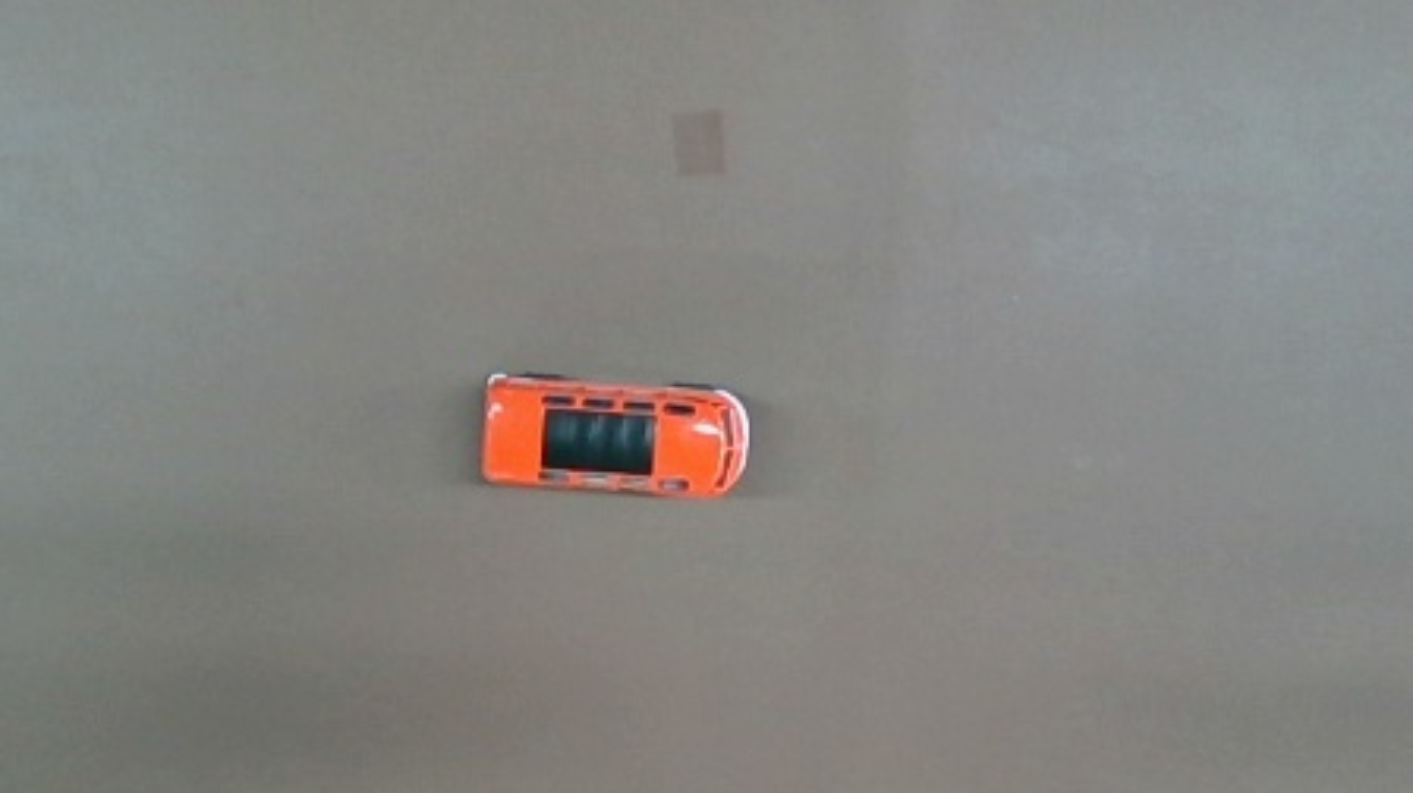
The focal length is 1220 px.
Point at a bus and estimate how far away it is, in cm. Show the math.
Location: (608, 438)
Endpoints: (486, 427), (744, 444)
Apparent span = √((744 − 486)² + (444 − 427)²) = 259 px
Actual span ≈ 11.7 cm
Depth = focal length × actual span / apparent span = 1220 × 11.7 / 259 = 55.1 cm
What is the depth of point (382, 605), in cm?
60.9
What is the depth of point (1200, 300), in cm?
59.8
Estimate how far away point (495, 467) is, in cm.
55.5
